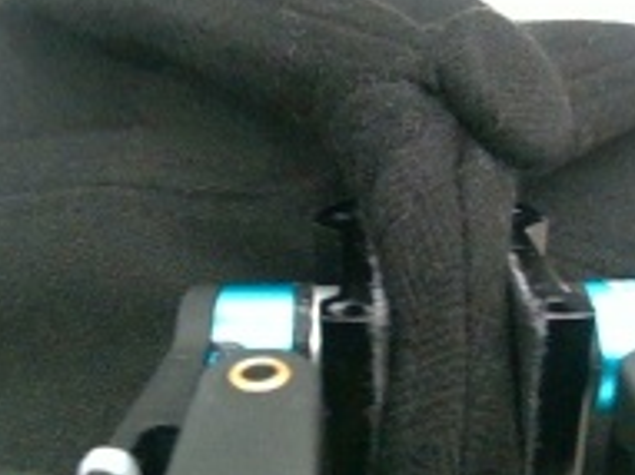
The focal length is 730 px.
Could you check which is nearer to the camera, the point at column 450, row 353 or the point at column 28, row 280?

the point at column 450, row 353

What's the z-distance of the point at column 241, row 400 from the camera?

~2.6 inches

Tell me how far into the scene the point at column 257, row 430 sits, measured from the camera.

~2.5 inches

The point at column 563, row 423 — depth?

~3.1 inches

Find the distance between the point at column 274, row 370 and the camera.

~2.9 inches

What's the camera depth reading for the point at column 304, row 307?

~3.3 inches

